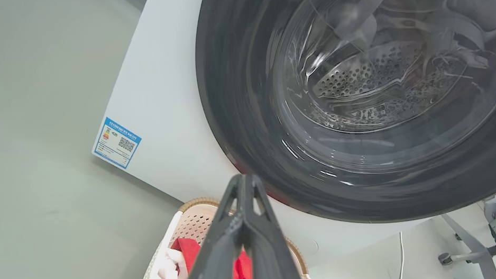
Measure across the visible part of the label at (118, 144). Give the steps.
Physical size ≈ 6.9 cm
Edges: (99, 134), (133, 153)
Apparent size = √((133 - 99)² + (153 - 134)²) = 39 px
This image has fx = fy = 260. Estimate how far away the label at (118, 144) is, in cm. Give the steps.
Depth = focal length × physical size / apparent size = 260 × 6.9 / 39 = 46.0 cm
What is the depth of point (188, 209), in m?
0.465
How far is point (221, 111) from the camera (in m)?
0.359
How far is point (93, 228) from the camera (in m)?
0.473
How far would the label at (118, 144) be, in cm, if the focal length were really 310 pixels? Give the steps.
Depth = focal length × physical size / apparent size = 310 × 6.9 / 39 = 54.8 cm
